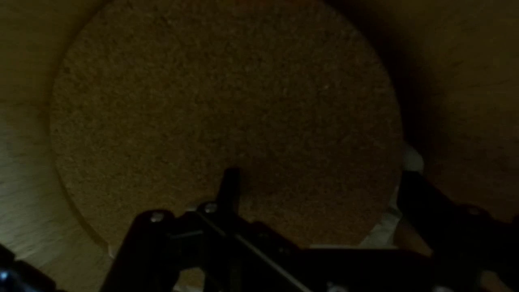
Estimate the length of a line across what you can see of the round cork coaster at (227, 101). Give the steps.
Physical size ≈ 17.9 cm
Opposite edges: (50, 126), (399, 118)
Apparent size = √((399 - 50)² + (126 - 118)²) = 349 px
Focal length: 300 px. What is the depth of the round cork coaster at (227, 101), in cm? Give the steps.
Depth = focal length × physical size / apparent size = 300 × 17.9 / 349 = 15.4 cm
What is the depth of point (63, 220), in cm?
17.5
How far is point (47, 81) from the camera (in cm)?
14.9
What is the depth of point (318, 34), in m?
0.14
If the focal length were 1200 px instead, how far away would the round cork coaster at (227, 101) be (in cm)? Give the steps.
Depth = focal length × physical size / apparent size = 1200 × 17.9 / 349 = 61.5 cm
